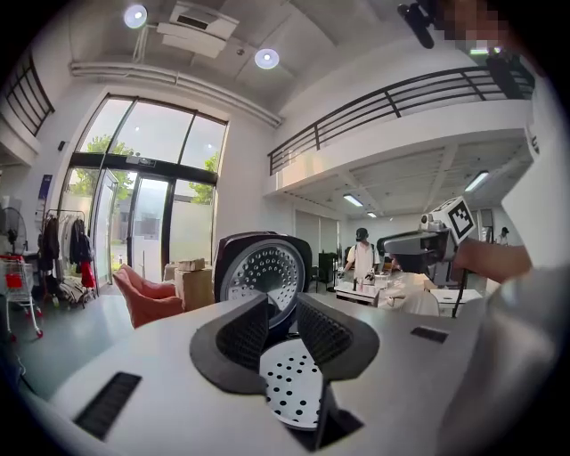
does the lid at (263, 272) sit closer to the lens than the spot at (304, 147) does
yes
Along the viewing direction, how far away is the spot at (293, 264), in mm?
Approximately 347 mm.
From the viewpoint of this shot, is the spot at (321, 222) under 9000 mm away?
yes
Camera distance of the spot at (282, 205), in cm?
I'd say 394.6 cm.
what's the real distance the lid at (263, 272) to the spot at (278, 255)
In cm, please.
I'd say 5.4 cm.
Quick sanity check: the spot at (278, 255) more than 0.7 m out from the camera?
no
